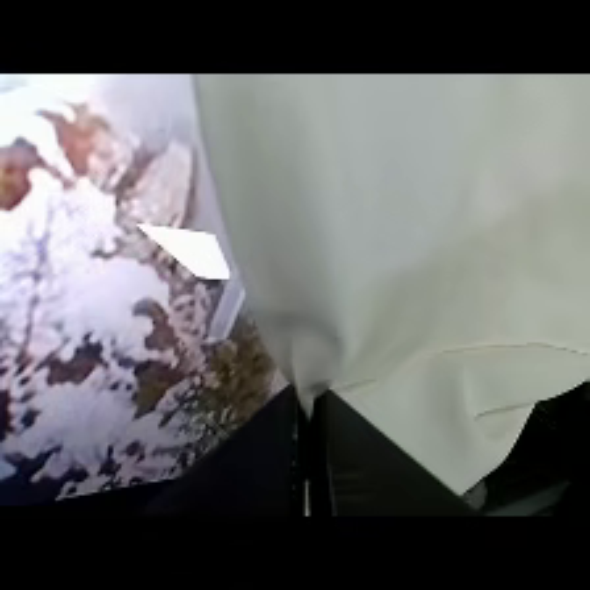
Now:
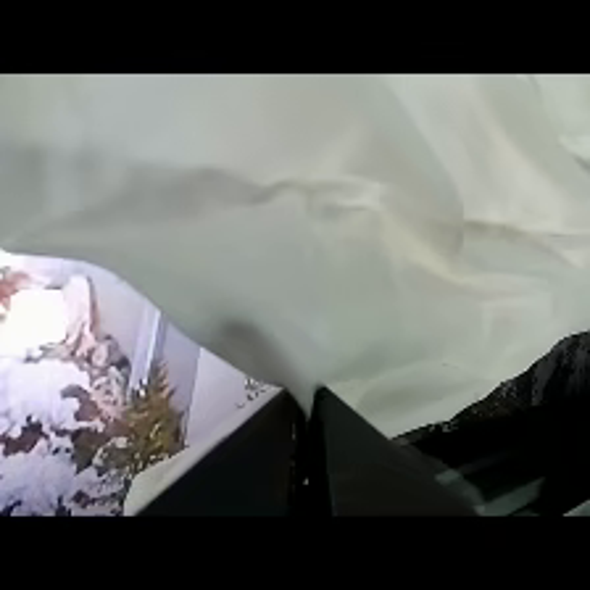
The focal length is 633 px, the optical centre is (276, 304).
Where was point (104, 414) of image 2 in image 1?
[179, 345]
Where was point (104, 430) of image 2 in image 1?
[177, 366]
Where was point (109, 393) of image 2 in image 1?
[190, 319]
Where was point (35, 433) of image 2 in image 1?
[92, 358]
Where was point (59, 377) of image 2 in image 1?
[133, 286]
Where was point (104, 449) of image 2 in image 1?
[174, 391]
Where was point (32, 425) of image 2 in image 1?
[90, 347]
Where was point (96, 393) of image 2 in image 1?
[174, 316]
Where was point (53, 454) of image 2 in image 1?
[111, 390]
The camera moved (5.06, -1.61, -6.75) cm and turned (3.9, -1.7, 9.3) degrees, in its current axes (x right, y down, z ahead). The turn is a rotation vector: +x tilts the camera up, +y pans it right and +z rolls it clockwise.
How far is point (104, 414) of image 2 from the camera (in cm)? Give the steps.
Match in image 1: (179, 345)
Lens distortion: small
Without the rotation = (179, 345) rotated by (-3.9, 1.7, -9.3) degrees = (209, 402)
Disparity in x = 209 - 104 = 105 px
Pixels from centre = 209 - 276 = -67 px
Depth = (focal length · move right - pixels from centre · move ahead) / disparity = (633 · 5.06 - (-67) · (-6.75)) / 105 = (3202.98 - 452.25) / 105 = 2750.73 / 105 = 26.2 cm
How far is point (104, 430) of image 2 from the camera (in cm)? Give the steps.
Match in image 1: (177, 366)
Lens distortion: small
Without the rotation = (177, 366) rotated by (-3.9, 1.7, -9.3) degrees = (210, 423)
Disparity in x = 210 - 104 = 106 px
Pixels from centre = 210 - 276 = -66 px
Depth = (focal length · move right - pixels from centre · move ahead) / disparity = (633 · 5.06 - (-66) · (-6.75)) / 106 = (3202.98 - 445.5) / 106 = 2757.48 / 106 = 26.0 cm
